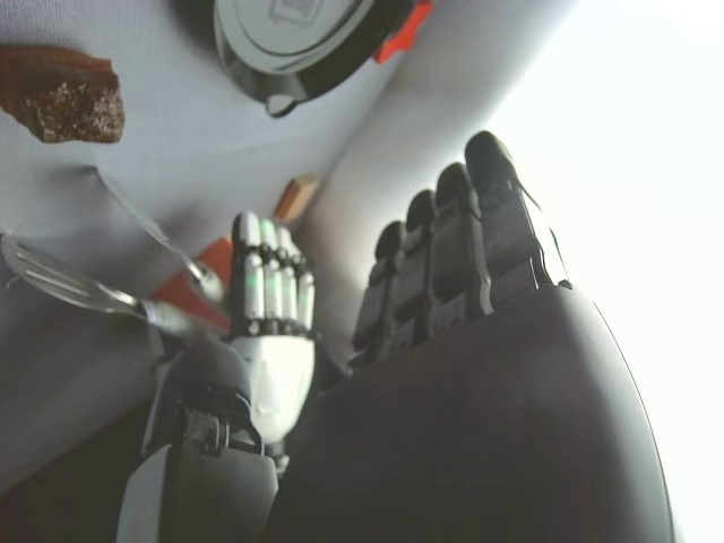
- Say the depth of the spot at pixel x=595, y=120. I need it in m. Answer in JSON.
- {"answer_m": 0.337}
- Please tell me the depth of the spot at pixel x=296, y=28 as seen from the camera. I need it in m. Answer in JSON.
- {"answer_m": 0.235}
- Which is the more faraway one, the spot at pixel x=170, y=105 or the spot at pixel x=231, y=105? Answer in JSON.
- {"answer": "spot at pixel x=231, y=105"}
